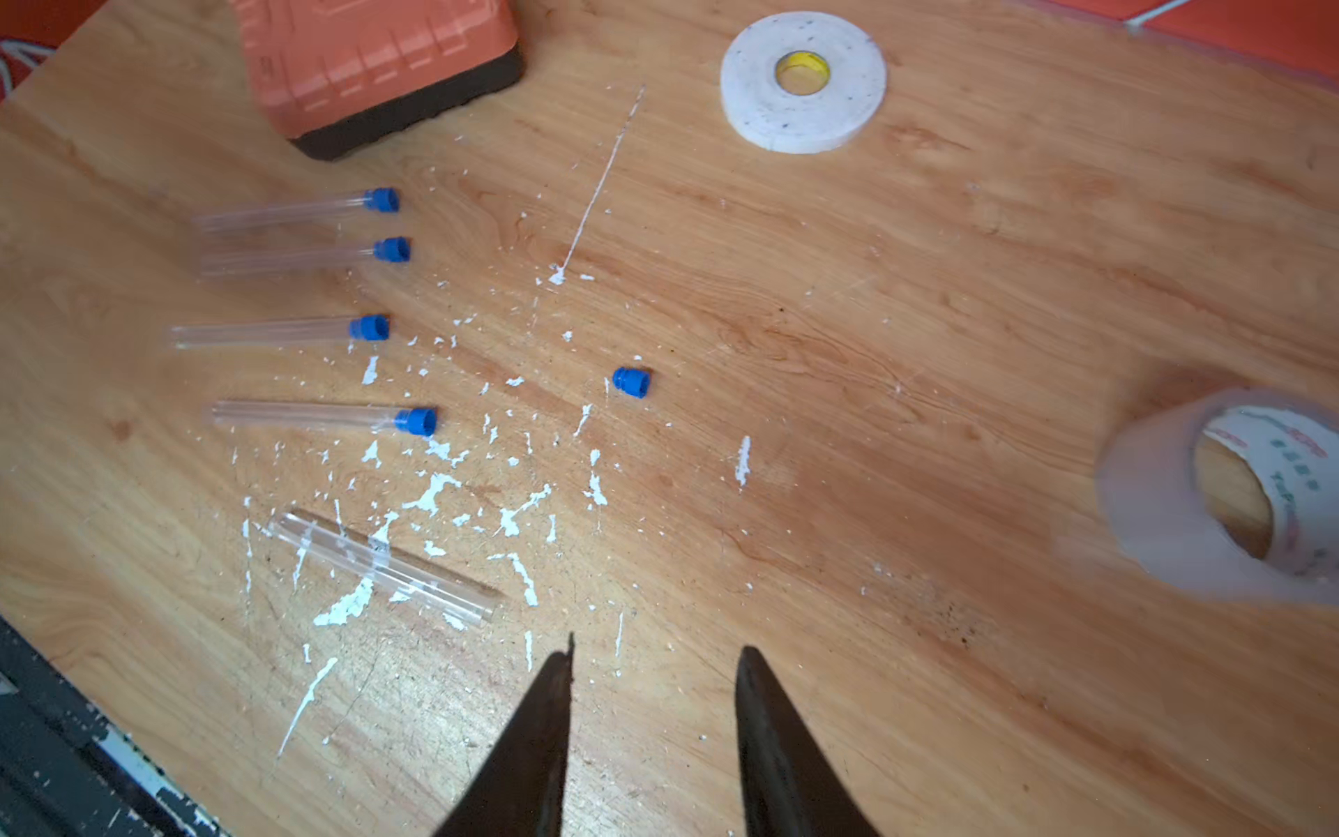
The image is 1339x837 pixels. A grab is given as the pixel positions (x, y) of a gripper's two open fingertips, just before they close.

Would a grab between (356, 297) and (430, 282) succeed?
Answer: No

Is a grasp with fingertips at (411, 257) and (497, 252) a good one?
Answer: No

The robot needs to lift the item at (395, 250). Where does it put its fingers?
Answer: [[395, 226], [396, 285]]

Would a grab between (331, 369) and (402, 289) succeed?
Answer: Yes

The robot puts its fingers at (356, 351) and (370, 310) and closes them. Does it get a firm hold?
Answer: Yes

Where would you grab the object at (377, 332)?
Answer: [[358, 356], [376, 306]]

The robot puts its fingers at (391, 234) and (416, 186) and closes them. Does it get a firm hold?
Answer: No

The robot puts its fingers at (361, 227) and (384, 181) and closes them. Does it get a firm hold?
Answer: Yes

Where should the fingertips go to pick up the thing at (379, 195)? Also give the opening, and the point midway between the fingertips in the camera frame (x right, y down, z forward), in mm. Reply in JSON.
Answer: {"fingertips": [[362, 234], [386, 176]], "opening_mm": 50, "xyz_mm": [-214, -145, 358]}

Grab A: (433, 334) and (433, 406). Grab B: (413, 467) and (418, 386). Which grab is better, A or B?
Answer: B

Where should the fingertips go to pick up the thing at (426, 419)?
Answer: [[415, 453], [423, 398]]

